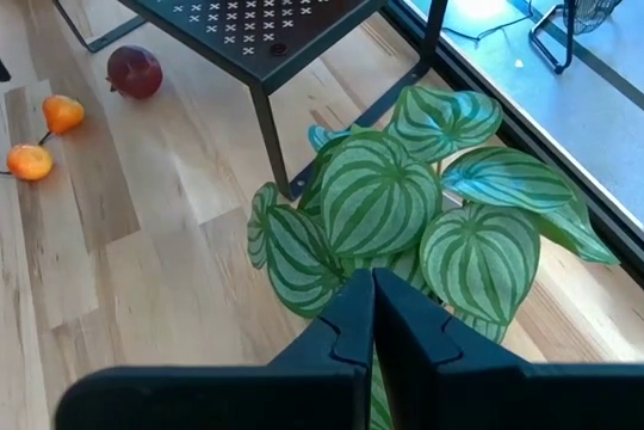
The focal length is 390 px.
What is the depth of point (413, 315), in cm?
7.6
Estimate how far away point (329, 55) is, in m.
0.42
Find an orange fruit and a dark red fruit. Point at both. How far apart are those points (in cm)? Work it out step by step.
Orange fruit: pixel (29, 159), depth ≈ 33.0 cm
Dark red fruit: pixel (135, 72), depth ≈ 36.5 cm
Gap across the image ≈ 11.4 cm
Depth gap = 36.5 - 33.0 = 3.5 cm
Total distance = √(gap across the image² + depth gap²) = √(11.4² + 3.5²) = 11.9 cm
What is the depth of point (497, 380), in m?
0.04
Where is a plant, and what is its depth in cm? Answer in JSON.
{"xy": [369, 222], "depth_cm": 18.0}
